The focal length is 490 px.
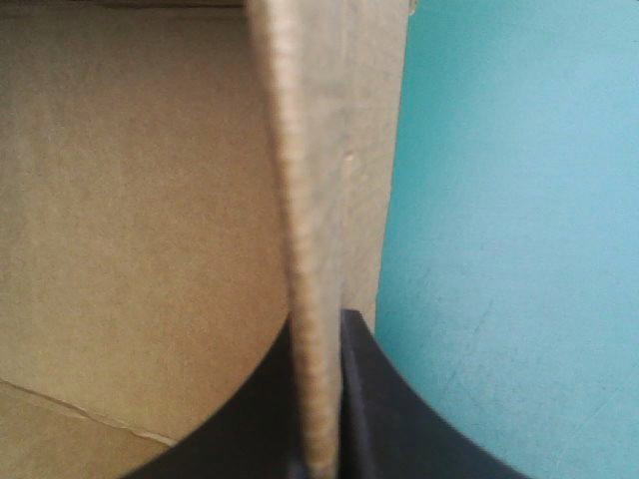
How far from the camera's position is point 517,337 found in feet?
1.078

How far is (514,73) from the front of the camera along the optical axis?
401 millimetres

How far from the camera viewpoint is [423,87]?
16.26 inches

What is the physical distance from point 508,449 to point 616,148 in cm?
22.4

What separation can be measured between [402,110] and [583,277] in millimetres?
185

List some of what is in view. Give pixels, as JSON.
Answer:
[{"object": "box", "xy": [315, 200]}]

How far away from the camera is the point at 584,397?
308 mm

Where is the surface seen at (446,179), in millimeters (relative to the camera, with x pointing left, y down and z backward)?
(-98, -29, -379)

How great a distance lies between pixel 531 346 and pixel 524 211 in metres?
0.096

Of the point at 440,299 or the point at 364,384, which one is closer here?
the point at 364,384

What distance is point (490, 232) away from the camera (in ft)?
1.176

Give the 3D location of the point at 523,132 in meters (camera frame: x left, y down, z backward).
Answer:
(-0.157, -0.065, -0.381)

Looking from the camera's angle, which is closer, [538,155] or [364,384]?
[364,384]

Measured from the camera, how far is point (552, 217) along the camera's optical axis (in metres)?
0.353

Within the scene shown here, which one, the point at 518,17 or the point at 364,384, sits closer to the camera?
the point at 364,384

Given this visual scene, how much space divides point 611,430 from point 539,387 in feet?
0.146

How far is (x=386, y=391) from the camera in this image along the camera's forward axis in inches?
3.27

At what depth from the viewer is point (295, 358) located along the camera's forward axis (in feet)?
0.306
